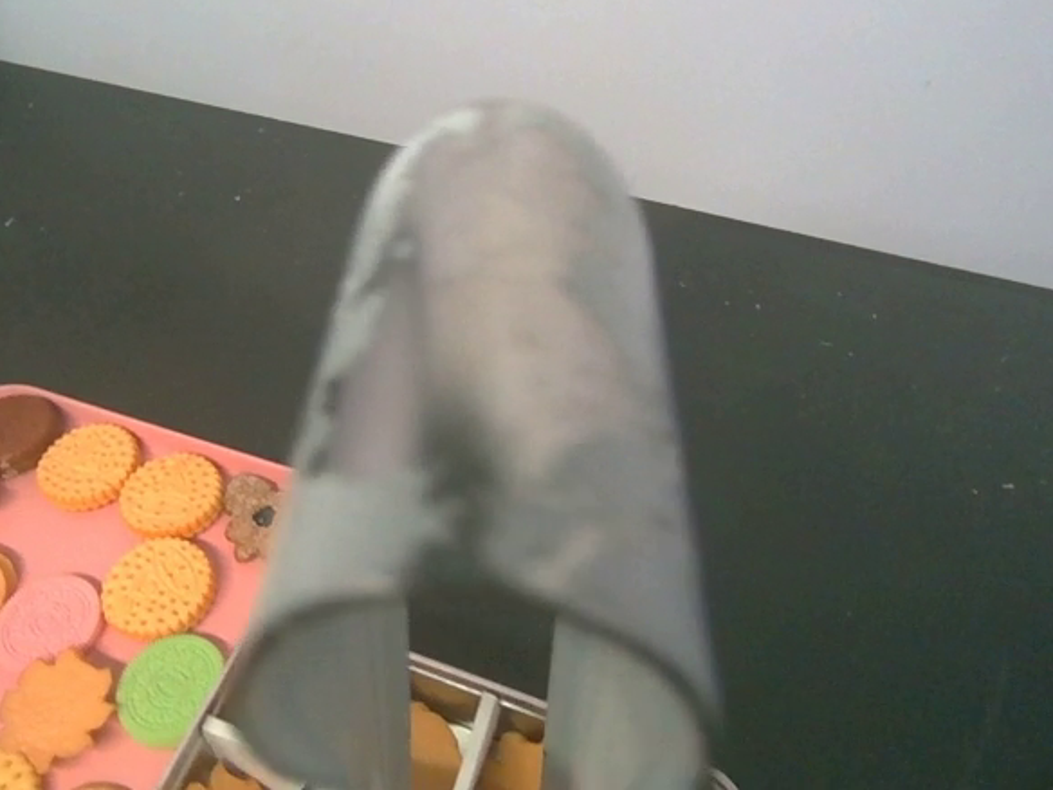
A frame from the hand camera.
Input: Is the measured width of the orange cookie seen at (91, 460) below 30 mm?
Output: Nope.
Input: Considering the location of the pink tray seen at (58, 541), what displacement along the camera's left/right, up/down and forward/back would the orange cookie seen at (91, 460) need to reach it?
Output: 6 mm to the left, 35 mm down and 19 mm back.
